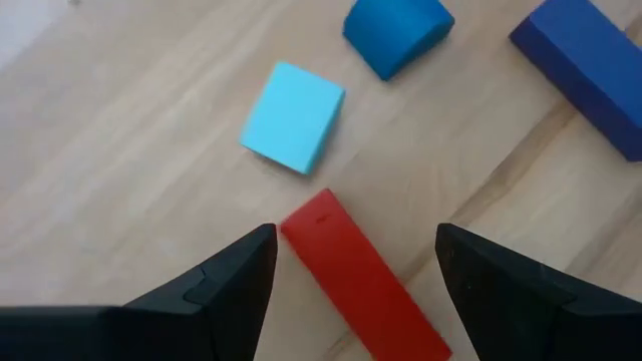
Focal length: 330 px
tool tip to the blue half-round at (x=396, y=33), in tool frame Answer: Right 0.7 inches, up 2.6 inches, forward 1.6 inches.
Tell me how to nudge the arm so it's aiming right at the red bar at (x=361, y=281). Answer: Right 0.1 inches, down 0.7 inches.
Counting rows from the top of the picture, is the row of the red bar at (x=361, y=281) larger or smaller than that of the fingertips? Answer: Larger.
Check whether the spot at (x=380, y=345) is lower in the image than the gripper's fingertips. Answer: Yes.
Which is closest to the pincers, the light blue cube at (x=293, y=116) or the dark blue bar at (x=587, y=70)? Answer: The light blue cube.
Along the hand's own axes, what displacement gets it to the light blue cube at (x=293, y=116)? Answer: Left 0.8 inches, up 1.5 inches, forward 1.0 inches.
